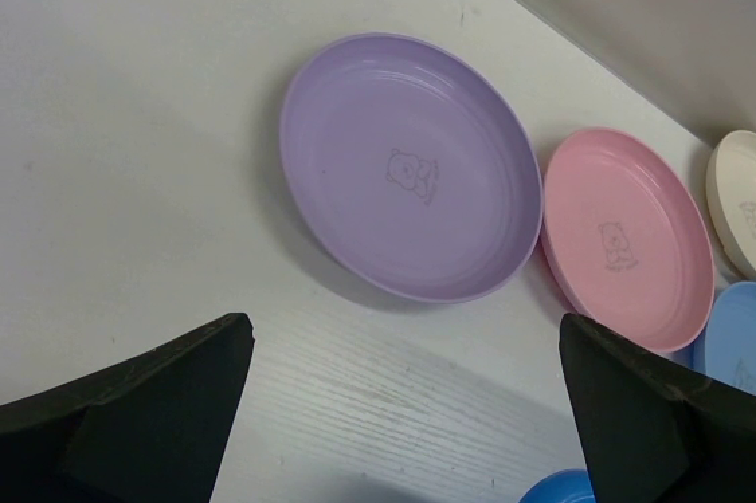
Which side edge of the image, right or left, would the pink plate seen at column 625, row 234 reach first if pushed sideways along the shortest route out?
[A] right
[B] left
A
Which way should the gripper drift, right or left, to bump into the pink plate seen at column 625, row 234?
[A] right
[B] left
A
